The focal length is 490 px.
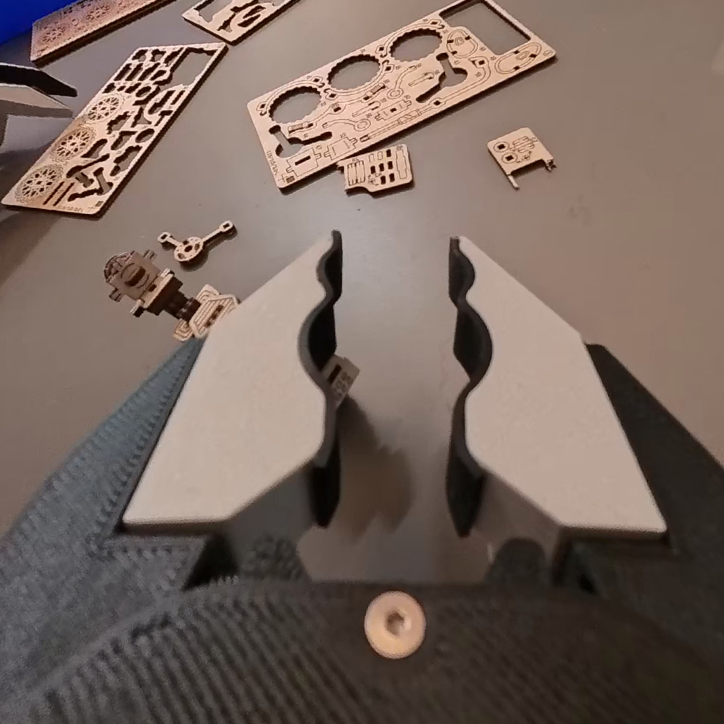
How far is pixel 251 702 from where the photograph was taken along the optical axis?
0.051 meters

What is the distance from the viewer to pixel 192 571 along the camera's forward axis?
0.212 ft

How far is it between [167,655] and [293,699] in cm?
1.3

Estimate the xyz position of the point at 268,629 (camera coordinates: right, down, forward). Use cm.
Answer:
(-0.9, 2.6, 5.5)

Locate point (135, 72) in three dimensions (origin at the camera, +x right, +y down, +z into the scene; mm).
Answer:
(-172, -224, 360)

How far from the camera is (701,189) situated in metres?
0.180

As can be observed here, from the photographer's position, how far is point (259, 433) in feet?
0.258

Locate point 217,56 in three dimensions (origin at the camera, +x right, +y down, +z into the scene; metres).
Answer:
(-0.104, -0.223, 0.333)

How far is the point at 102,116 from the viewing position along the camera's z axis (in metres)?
0.343

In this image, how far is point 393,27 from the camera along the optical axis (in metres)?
0.291

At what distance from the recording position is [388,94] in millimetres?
260

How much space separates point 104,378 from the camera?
0.236 meters

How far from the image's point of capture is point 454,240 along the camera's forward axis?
12.7 cm
